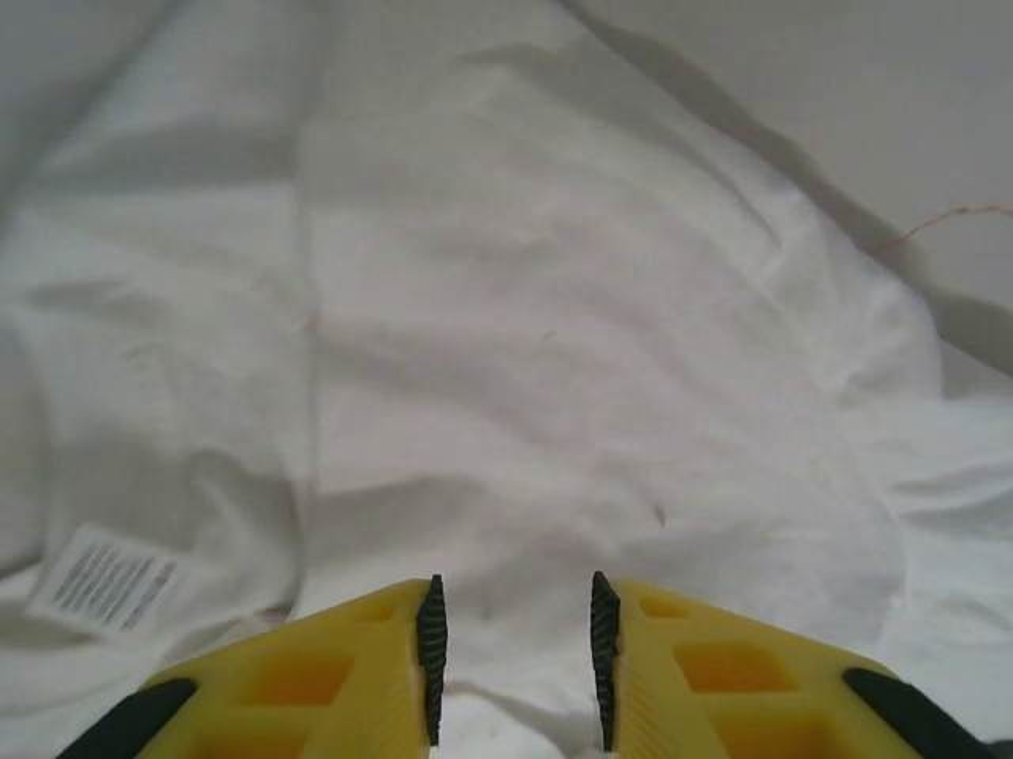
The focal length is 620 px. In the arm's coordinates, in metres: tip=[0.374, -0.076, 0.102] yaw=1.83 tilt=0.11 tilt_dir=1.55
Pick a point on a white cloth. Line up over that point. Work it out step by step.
White cloth: at (388, 293)
Going straight down, the gripper lands at: (484, 383)
Offset right in the image ≈ -0.021 m
Offset up in the image ≈ 0.025 m
Image right, in the arm's axes = (cos(yaw), sin(yaw)) = (cos(1.83), sin(1.83)) = (-0.256, 0.967)
Image up, in the arm's axes = (-sin(yaw), cos(yaw)) = (-0.967, -0.256)
Move = offset right · image right + offset up · image up = -0.021 · (-0.256, 0.967) + 0.025 · (-0.967, -0.256) = (-0.019, -0.027) m
Goal = tip + move = (0.374, -0.076) + (-0.019, -0.027) = (0.355, -0.103) m
Distance to move = √((-0.019)² + (-0.027)²) = 0.033 m
Lined up to begin with (within 0.02 m)? 0.033 ≥ 0.02, so no
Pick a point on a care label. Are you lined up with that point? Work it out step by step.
Care label: at (111, 584)
Going straight down, the gripper lands at: (484, 383)
Offset right in the image ≈ -0.097 m
Offset up in the image ≈ -0.043 m
Image right, in the arm's axes = (cos(yaw), sin(yaw)) = (cos(1.83), sin(1.83)) = (-0.256, 0.967)
Image up, in the arm's axes = (-sin(yaw), cos(yaw)) = (-0.967, -0.256)
Move = offset right · image right + offset up · image up = -0.097 · (-0.256, 0.967) + (-0.043) · (-0.967, -0.256) = (0.066, -0.083) m
Goal = tip + move = (0.374, -0.076) + (0.066, -0.083) = (0.440, -0.159) m
Distance to move = √(0.066² + (-0.083)²) = 0.106 m
Lined up (within 0.02 m)? 0.106 ≥ 0.02, so no
